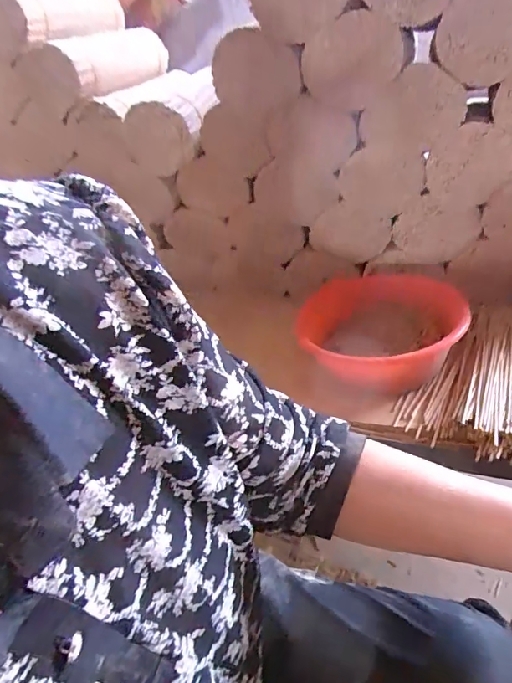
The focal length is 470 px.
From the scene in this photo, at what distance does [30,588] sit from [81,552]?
34 mm

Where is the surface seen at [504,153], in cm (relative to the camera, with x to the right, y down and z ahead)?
(38.3, -28.7, 70.9)

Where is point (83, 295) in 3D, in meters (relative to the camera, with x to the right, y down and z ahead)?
(-0.088, -0.023, 0.250)

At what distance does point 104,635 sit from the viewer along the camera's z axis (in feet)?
0.764

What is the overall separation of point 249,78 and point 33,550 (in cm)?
76.4

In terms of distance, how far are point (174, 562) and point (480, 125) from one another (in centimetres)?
73.1

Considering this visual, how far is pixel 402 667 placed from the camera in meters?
0.384

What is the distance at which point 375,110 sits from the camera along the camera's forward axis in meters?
0.731

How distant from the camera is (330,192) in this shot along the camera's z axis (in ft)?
2.805

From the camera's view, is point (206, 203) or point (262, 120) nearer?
point (262, 120)

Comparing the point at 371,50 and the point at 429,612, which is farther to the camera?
the point at 371,50

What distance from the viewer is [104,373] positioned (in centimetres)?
24.8

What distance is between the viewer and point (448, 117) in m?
0.708

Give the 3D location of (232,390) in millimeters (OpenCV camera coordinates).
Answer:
(-16, 35, 334)

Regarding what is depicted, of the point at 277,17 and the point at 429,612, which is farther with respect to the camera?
the point at 277,17

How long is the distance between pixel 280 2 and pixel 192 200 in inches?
14.95

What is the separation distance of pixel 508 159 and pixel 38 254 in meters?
0.724

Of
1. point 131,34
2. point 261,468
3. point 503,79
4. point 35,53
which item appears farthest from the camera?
point 131,34

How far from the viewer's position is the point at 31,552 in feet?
0.591

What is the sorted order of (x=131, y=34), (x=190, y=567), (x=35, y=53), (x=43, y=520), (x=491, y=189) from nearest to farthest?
(x=43, y=520)
(x=190, y=567)
(x=491, y=189)
(x=35, y=53)
(x=131, y=34)

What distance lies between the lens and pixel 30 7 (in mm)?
934

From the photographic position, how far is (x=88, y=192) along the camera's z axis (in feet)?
0.900

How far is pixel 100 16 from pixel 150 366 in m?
1.091
